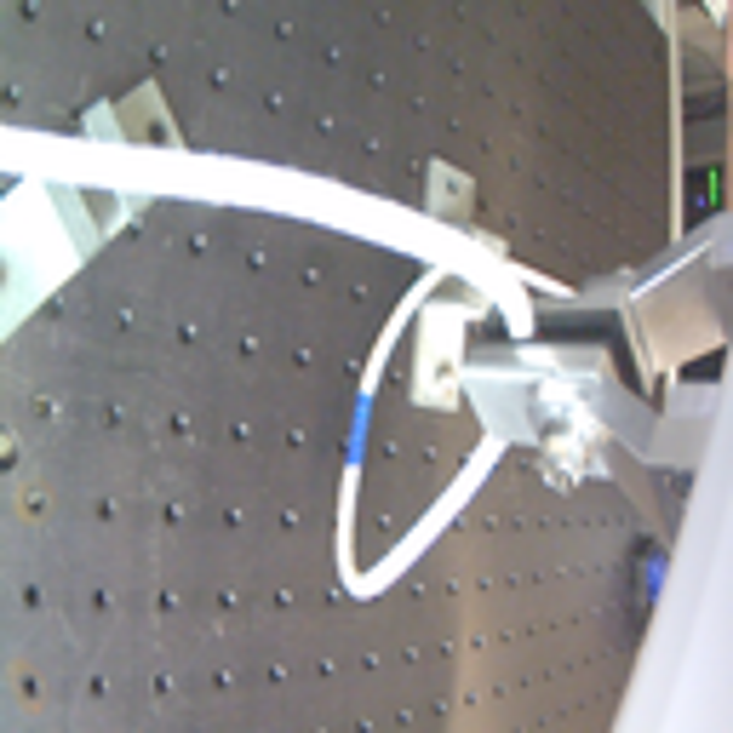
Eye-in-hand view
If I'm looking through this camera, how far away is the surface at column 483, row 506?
12.5 inches

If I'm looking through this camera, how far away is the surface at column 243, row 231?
9.1 inches

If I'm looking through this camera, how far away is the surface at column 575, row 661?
15.0 inches

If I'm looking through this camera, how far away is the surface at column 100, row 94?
7.6 inches

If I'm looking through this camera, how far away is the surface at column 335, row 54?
10.0 inches

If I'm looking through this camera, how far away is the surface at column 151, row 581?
8.2 inches

